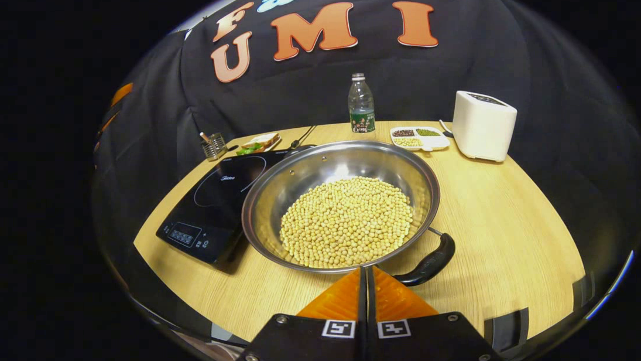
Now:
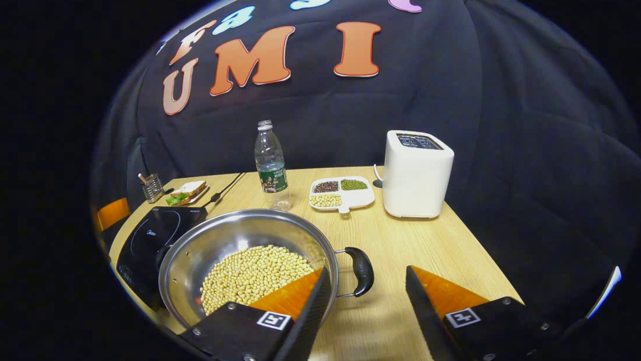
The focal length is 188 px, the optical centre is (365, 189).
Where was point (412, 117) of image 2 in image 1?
[470, 83]
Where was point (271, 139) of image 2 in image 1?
[364, 88]
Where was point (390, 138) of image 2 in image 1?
[462, 94]
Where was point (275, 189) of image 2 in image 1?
[366, 129]
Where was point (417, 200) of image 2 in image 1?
[488, 145]
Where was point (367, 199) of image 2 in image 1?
[443, 143]
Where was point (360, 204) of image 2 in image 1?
[438, 146]
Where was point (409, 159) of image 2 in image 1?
[481, 109]
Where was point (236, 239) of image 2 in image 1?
[337, 167]
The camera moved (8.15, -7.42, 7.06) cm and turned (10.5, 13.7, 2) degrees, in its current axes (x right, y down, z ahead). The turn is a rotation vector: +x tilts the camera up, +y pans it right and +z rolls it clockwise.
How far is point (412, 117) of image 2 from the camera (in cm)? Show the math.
In image 1: (470, 83)
Lens distortion: too large to triangulate
Depth by eye: about 65.0 cm
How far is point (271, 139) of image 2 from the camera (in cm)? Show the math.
In image 1: (364, 88)
Lens distortion: too large to triangulate
Depth by eye: about 32.3 cm
